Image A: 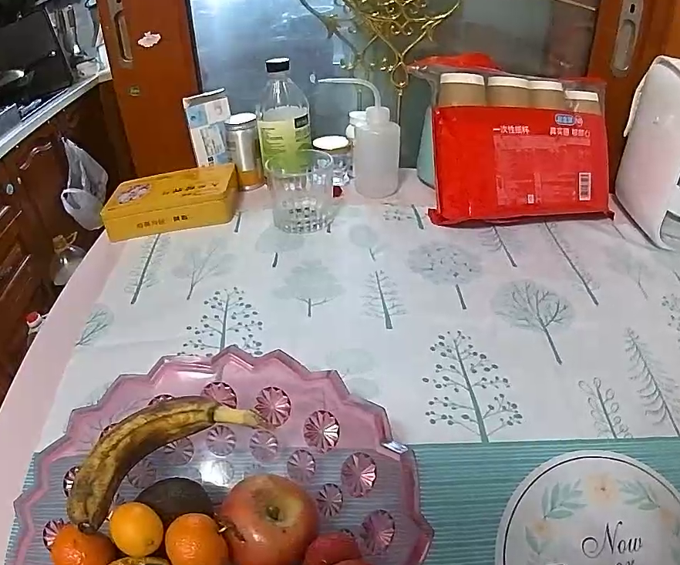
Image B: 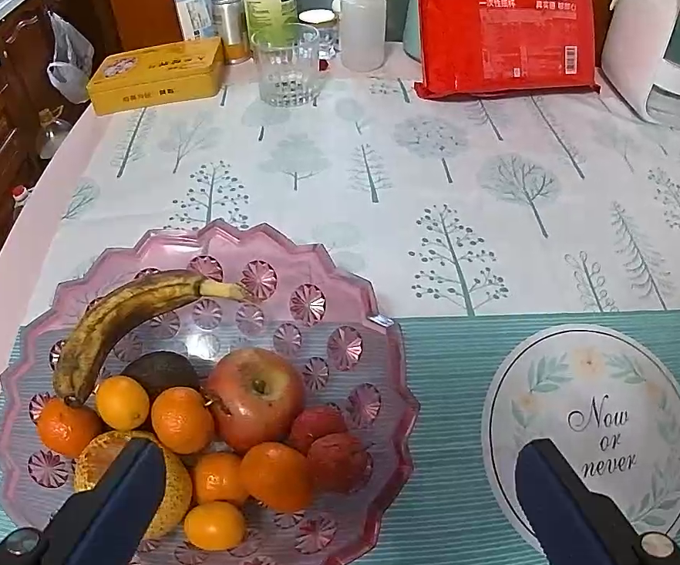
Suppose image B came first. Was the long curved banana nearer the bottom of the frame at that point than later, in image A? no
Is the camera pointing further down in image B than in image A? yes
